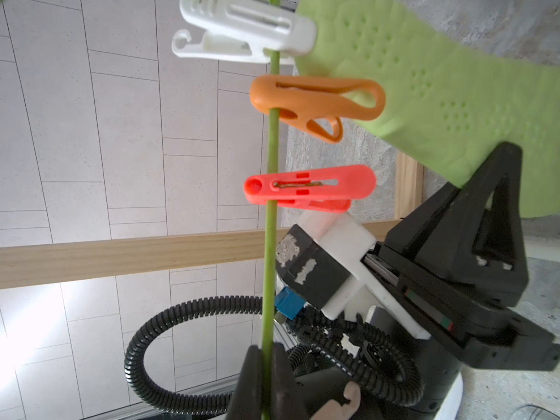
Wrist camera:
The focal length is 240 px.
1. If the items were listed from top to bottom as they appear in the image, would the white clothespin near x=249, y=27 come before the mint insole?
yes
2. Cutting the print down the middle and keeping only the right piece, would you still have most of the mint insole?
yes
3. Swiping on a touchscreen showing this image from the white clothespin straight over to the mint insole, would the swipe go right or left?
right
